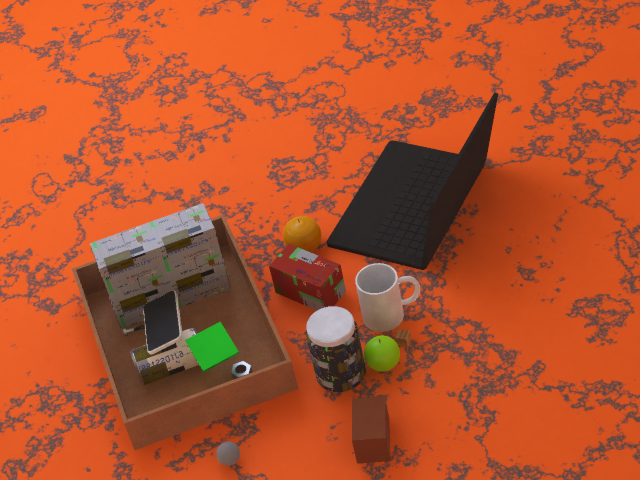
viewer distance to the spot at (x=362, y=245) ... 2.9 meters
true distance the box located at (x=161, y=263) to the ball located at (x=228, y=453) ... 0.4 meters
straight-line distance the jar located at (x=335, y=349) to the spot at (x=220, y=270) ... 0.3 meters
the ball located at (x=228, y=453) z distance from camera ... 2.6 meters
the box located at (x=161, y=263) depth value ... 2.8 meters
